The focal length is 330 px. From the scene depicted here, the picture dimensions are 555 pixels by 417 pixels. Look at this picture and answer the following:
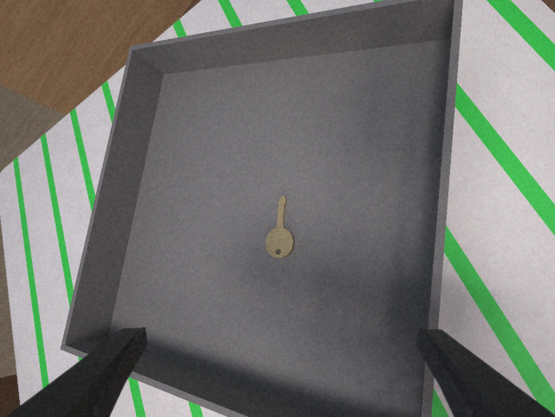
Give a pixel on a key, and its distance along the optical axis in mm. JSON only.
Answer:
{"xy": [280, 234], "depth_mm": 224}

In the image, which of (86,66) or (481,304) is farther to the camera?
(86,66)

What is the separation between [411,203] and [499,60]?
0.325ft

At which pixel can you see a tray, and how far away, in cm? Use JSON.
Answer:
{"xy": [220, 188], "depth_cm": 25.5}

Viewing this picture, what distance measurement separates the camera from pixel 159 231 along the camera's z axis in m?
0.271

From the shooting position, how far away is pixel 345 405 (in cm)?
19.1

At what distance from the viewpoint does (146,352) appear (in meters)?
0.250

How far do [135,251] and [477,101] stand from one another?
270mm

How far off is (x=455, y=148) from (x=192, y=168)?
19.1 centimetres

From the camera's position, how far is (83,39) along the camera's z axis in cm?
55.3

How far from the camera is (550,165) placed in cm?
17.6

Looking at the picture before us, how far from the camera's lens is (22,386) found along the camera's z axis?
0.307 metres

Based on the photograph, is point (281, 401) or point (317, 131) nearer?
point (281, 401)

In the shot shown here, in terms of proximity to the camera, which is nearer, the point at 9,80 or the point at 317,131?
the point at 317,131

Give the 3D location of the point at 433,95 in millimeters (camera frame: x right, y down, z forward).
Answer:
(96, -70, 204)

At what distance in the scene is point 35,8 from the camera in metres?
0.486

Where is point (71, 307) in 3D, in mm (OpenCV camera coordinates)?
(-152, 73, 244)

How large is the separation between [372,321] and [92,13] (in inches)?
24.57

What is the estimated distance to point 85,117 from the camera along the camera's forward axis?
345 mm
